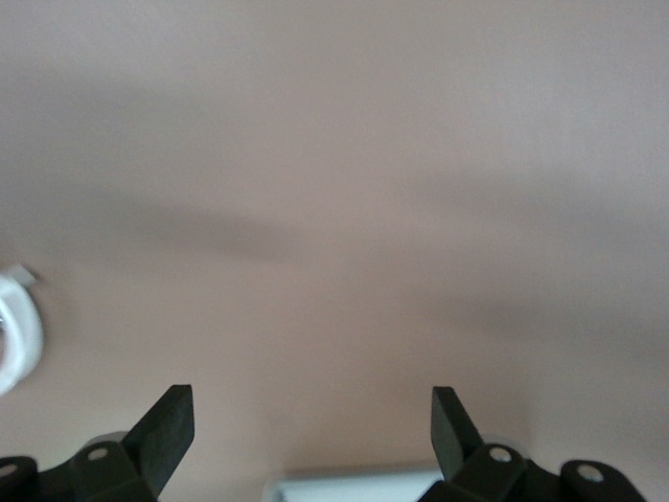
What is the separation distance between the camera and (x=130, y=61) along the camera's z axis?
0.989ft

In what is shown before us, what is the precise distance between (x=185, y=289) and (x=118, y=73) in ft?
0.597

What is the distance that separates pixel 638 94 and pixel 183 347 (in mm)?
437

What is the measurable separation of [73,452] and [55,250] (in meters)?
0.242

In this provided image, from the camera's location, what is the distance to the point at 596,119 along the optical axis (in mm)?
307

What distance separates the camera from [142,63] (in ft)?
0.990

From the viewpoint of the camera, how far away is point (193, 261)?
35.8 cm

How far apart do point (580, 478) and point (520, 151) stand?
0.895ft

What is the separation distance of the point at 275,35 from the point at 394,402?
0.343m

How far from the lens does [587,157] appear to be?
12.47 inches

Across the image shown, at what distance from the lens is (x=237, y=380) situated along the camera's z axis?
0.402 metres

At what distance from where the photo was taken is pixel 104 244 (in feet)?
1.163

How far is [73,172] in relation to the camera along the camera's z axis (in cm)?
33.2

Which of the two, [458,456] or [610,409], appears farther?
[610,409]

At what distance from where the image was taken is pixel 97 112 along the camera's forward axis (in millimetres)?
315

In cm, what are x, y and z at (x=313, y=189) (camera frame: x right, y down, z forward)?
(-2.0, -5.4, 33.3)

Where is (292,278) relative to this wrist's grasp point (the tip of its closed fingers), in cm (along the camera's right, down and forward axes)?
(-3.0, -4.2, 19.7)

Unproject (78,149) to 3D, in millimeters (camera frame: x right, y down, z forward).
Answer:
(-210, -86, 326)

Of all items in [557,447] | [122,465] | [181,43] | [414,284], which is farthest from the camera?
[557,447]

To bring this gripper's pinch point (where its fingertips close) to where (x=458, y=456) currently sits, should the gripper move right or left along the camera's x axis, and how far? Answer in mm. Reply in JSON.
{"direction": "right", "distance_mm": 45}

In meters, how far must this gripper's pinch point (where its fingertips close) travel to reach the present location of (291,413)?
0.273

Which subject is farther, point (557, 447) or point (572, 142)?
point (557, 447)

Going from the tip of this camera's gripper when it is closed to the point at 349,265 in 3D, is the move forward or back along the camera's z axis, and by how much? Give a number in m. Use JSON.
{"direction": "forward", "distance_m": 0.191}

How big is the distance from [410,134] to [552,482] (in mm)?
261

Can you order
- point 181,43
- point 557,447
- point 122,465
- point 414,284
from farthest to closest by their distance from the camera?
point 557,447 → point 414,284 → point 181,43 → point 122,465

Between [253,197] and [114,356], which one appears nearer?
[253,197]

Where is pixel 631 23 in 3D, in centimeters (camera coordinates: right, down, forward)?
(20.7, -16.3, 28.4)
